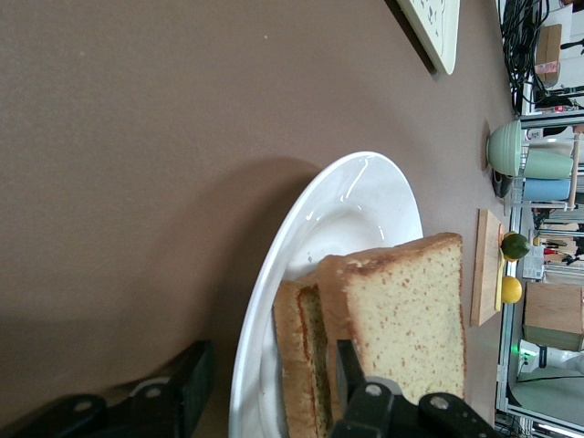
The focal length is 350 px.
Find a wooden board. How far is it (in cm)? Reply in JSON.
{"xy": [487, 234], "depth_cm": 71.9}
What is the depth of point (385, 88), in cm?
29.7
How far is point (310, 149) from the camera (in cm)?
21.1
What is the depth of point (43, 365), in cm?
10.3
